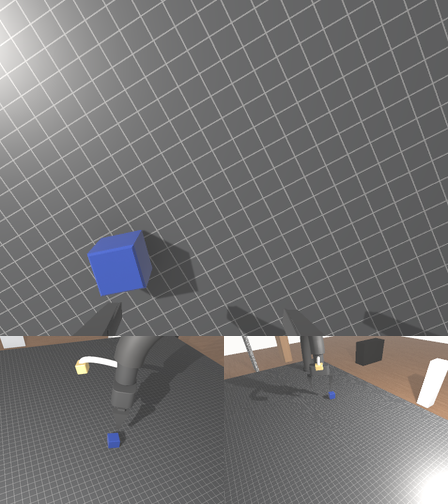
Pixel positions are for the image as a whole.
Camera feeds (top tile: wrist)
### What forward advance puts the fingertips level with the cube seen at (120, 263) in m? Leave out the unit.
0.031

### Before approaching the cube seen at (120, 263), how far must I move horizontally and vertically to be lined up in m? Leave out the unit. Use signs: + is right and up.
-0.055, 0.015

